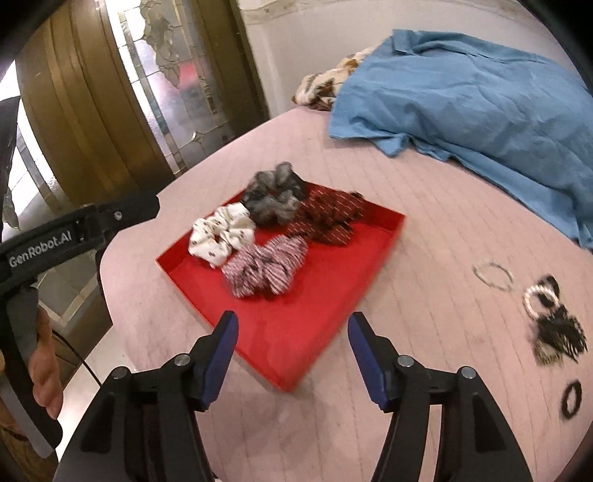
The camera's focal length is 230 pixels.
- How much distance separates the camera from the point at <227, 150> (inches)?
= 23.4
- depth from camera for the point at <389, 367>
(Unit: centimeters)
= 7.0
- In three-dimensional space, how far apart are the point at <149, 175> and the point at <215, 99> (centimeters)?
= 44.5
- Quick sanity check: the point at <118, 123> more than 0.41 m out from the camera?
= yep
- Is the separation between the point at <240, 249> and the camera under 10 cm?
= nope
